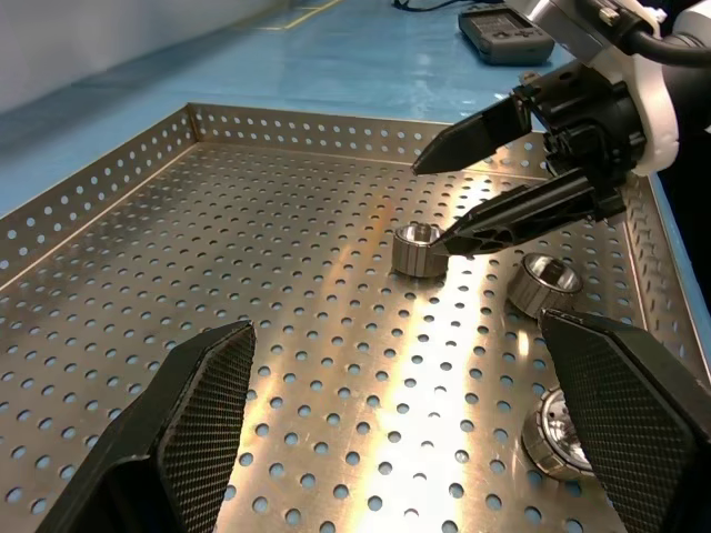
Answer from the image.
Going straight from the surface at [650, 258] to the surface at [591, 142] covers 104 millimeters.
A string stretched from the surface at [114, 234] to the surface at [492, 349] would measure 283 millimeters.
Looking at the surface at [581, 421] and the surface at [650, 258], the one further back is the surface at [650, 258].
